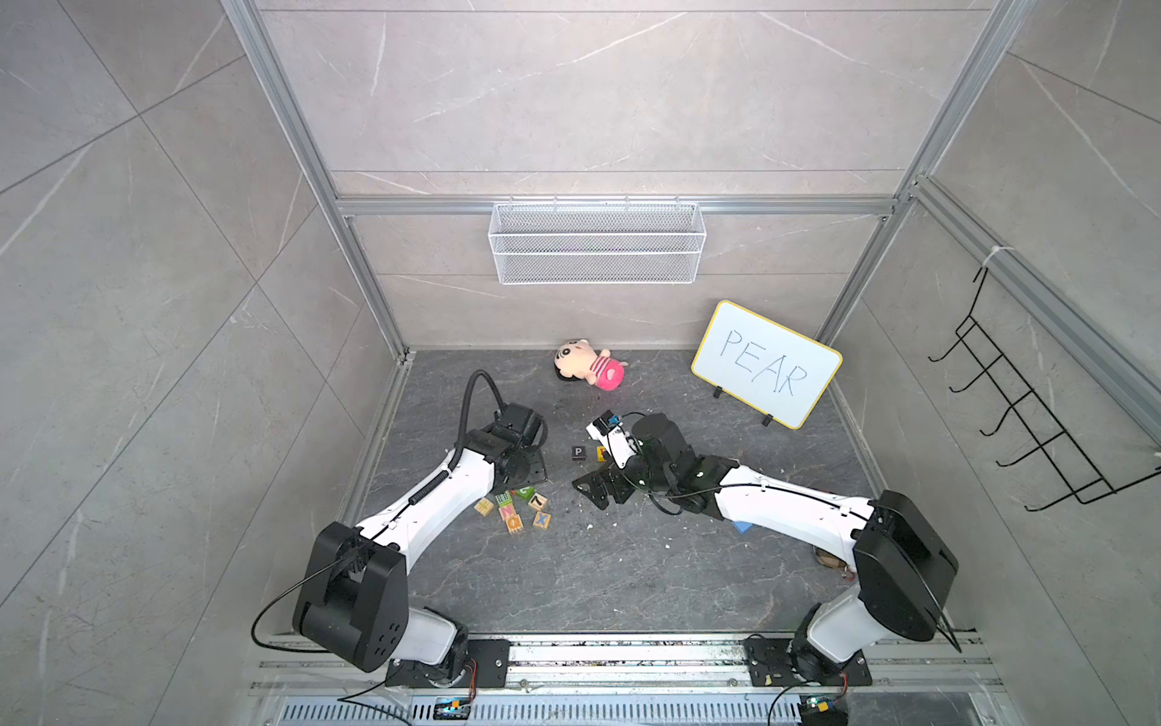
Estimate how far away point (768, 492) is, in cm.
55.3
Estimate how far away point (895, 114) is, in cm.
82.1
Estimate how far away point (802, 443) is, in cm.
104.4
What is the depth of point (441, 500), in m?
0.515
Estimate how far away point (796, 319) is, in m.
1.192
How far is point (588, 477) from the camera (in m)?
0.724
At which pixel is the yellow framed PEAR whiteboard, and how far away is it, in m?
(787, 376), 1.019 m
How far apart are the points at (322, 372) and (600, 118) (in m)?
0.751
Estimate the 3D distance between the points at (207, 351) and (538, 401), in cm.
65.0
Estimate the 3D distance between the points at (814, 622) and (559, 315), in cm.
86.7
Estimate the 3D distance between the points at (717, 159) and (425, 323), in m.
0.831
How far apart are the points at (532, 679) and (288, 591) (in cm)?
50.7
